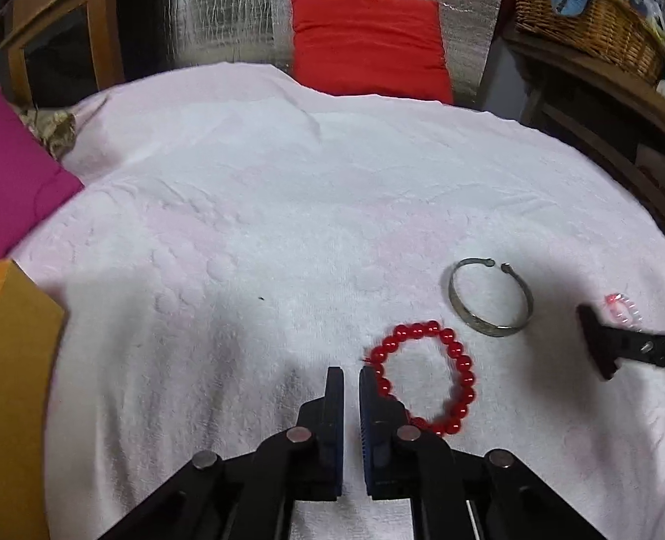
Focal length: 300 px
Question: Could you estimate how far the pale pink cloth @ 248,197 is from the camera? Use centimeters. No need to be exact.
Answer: 25

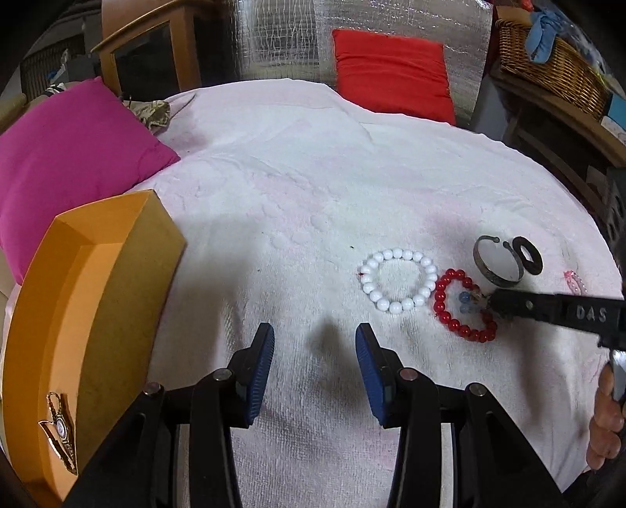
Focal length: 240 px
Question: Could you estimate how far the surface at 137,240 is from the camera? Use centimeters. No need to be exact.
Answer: 13

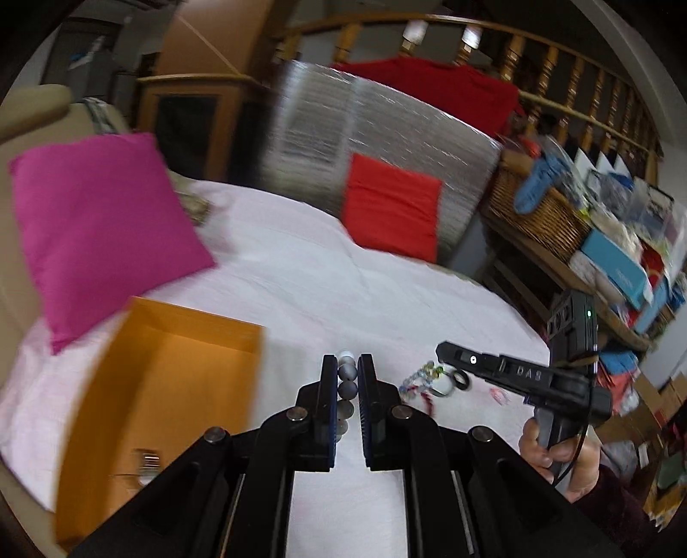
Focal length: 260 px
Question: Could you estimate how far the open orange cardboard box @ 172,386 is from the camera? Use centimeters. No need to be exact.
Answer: 27

